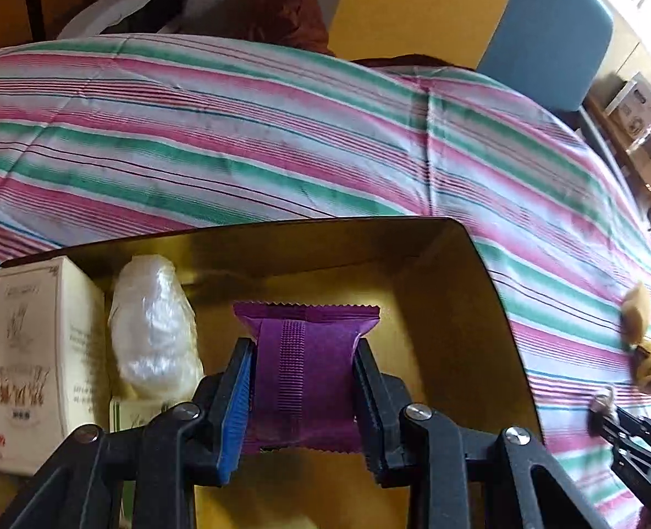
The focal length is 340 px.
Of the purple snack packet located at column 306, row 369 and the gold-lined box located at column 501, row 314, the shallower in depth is the purple snack packet.
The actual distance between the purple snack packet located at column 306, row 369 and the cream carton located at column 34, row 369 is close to 0.114 m.
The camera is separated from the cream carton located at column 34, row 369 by 0.095 m.
